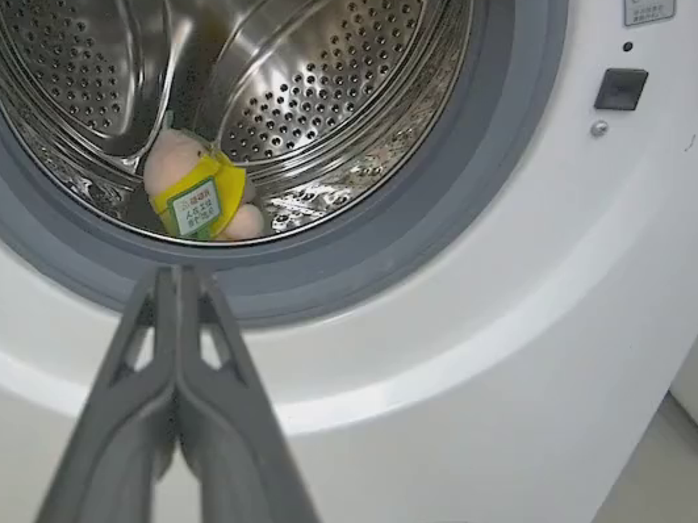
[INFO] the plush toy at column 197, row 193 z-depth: 50 centimetres
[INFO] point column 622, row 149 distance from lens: 40 centimetres
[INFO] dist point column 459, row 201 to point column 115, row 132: 47 centimetres
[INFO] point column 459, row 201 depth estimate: 40 centimetres
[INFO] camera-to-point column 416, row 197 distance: 42 centimetres
